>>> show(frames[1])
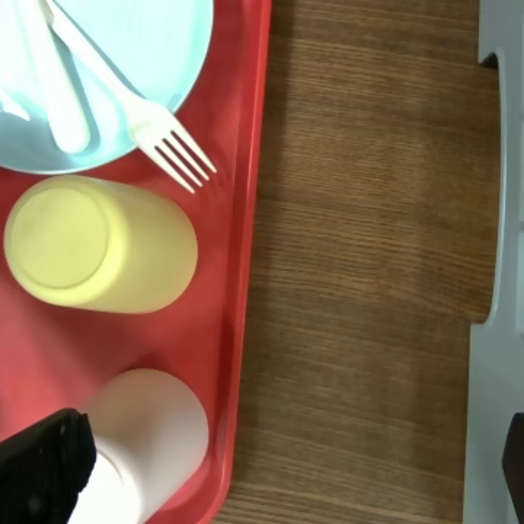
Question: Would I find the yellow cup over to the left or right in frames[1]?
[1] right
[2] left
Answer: [2] left

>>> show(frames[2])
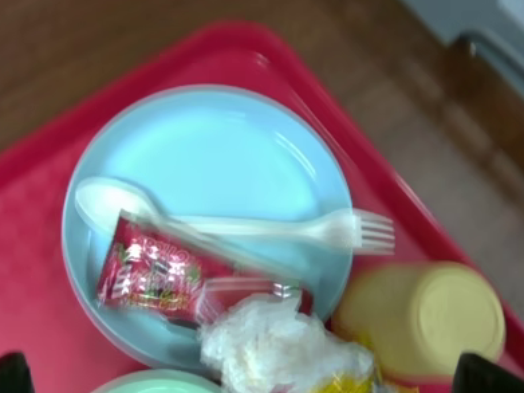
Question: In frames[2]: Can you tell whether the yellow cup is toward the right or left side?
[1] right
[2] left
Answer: [1] right

